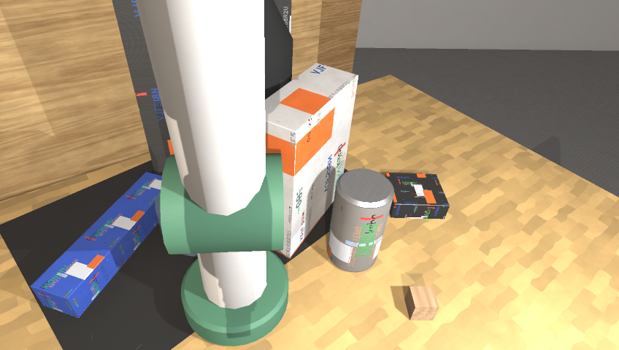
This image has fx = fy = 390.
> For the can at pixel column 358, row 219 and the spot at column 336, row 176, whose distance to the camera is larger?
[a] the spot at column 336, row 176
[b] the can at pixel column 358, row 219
[a]
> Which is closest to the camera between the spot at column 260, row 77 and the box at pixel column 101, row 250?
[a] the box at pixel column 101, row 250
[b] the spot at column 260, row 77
[b]
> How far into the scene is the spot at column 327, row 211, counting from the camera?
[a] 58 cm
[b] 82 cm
[a]
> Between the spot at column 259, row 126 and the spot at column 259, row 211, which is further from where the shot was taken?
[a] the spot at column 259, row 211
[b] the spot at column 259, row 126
[a]
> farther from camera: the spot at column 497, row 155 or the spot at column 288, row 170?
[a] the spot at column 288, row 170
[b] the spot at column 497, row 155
[b]
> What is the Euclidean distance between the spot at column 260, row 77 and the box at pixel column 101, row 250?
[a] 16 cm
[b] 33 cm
[b]
